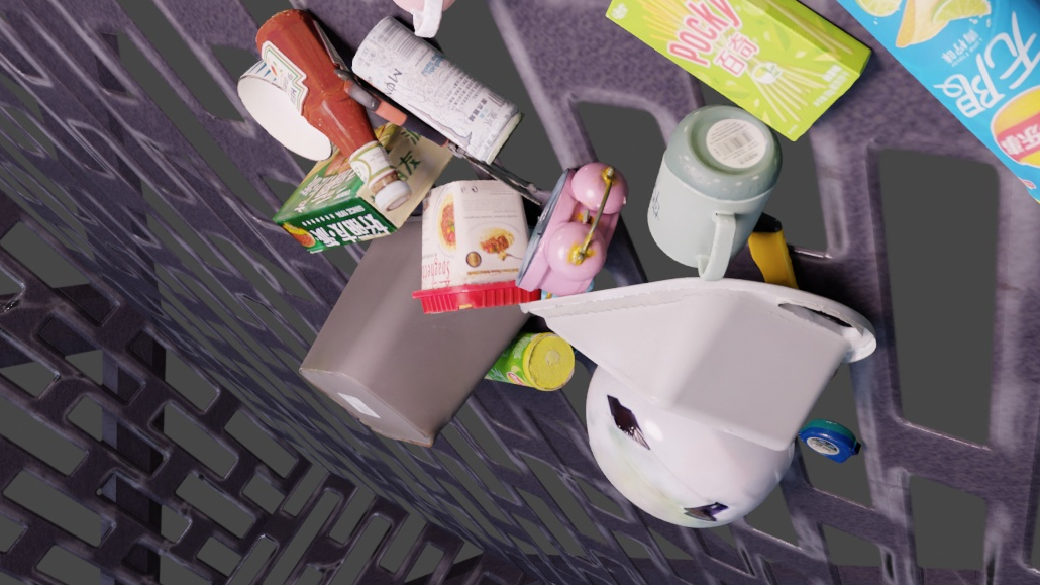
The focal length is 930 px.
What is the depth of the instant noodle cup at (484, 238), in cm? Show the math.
Edge pixels: (474, 180), (474, 308)
Physical size ≈ 12.8 cm
Size in pixels = 308 - 180 = 128 px
Depth = focal length × physical size / size in pixels = 930 × 12.8 / 128 = 93.0 cm
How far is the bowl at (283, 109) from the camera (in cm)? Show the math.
Edge pixels: (245, 71), (319, 161)
Physical size ≈ 11.9 cm
Size in pixels = √((319 - 245)² + (161 - 71)²) = 117 px
Depth = focal length × physical size / size in pixels = 930 × 11.9 / 117 = 94.6 cm
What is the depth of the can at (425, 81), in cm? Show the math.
Edge pixels: (364, 38), (507, 140)
Physical size ≈ 15.3 cm
Size in pixels = √((507 - 364)² + (140 - 38)²) = 176 px
Depth = focal length × physical size / size in pixels = 930 × 15.3 / 176 = 80.8 cm
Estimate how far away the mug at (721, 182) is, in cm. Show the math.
Edge pixels: (746, 111), (672, 259)
Physical size ≈ 12.0 cm
Size in pixels = √((746 - 672)² + (259 - 111)²) = 165 px
Depth = focal length × physical size / size in pixels = 930 × 12.0 / 165 = 67.6 cm
